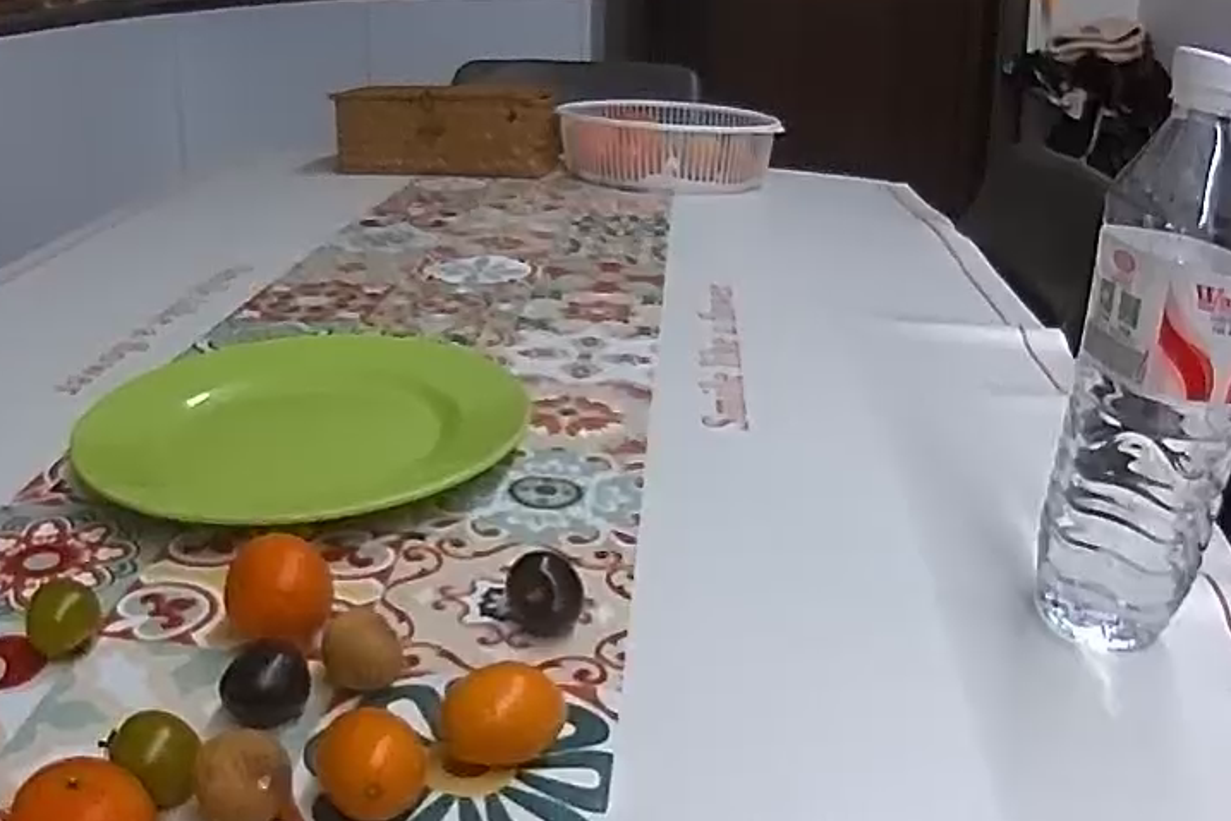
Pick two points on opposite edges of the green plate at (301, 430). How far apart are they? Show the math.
Physical size ≈ 21.7 cm
Edge pixels: (70, 447), (525, 412)
Size in the image = √((525 - 70)² + (447 - 412)²) = 456 px
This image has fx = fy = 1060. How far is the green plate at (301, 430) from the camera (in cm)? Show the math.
Depth = focal length × physical size / size in the image = 1060 × 21.7 / 456 = 50.4 cm
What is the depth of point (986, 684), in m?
0.34
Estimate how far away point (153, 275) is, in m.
0.81
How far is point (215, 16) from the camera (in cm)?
200.8
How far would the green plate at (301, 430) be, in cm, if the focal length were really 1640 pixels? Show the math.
Depth = focal length × physical size / size in the image = 1640 × 21.7 / 456 = 78.0 cm
